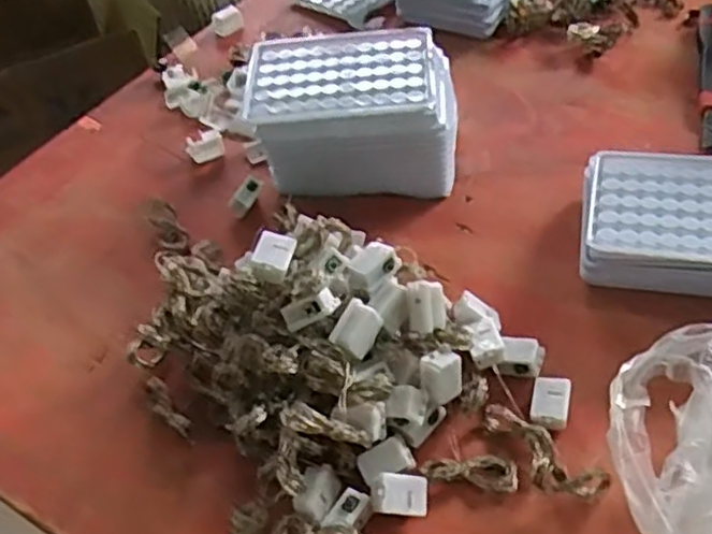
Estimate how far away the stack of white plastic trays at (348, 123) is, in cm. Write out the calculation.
Edges: (241, 112), (457, 112)
Physical size ≈ 15.7 cm
Size in pixels = 457 − 241 = 216 px
Focal length ≈ 750 px
Depth = focal length × physical size ÷ size in pixels = 750 × 15.7 ÷ 216 = 54.5 cm
